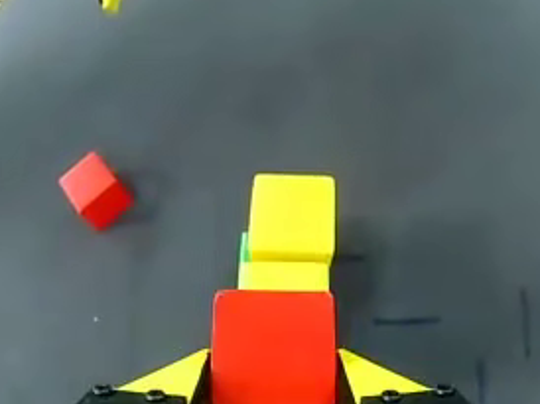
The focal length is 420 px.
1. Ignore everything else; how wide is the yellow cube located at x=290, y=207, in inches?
That'd be about 1.1 inches.
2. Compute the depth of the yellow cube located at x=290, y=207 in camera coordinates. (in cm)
I'd say 14.9 centimetres.
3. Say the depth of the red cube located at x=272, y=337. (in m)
Maybe 0.101 metres.
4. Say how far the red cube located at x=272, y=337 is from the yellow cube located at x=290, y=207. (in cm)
approx 5.8 centimetres
